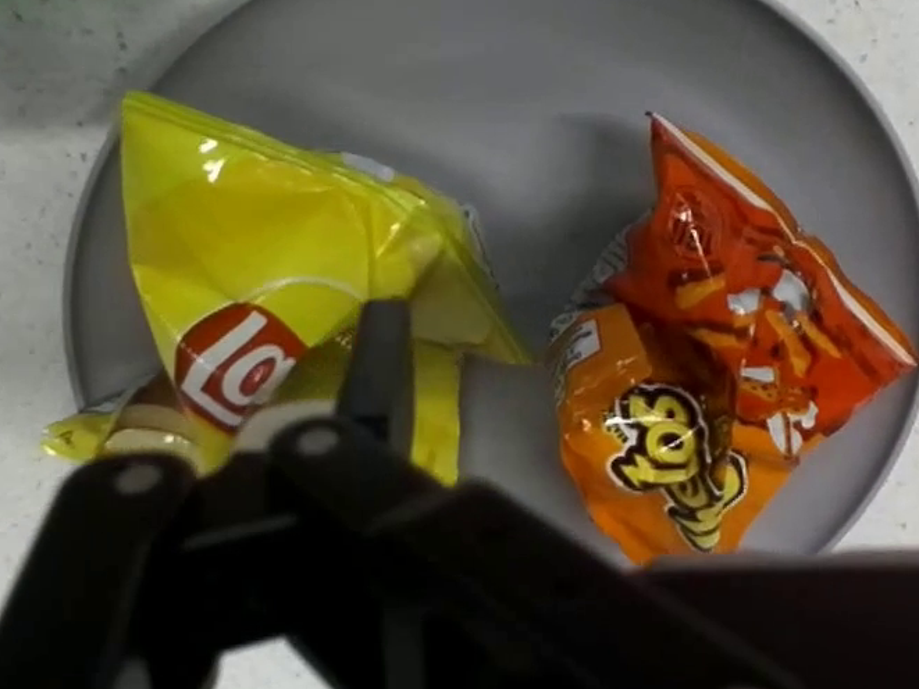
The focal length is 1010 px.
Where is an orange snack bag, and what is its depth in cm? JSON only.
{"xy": [722, 343], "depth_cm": 25.4}
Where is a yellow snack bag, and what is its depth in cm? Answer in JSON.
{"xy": [278, 232], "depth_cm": 23.9}
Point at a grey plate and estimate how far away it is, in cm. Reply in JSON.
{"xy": [485, 10], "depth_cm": 28.4}
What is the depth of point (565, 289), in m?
0.318
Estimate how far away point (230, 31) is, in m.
0.282
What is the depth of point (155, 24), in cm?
28.7
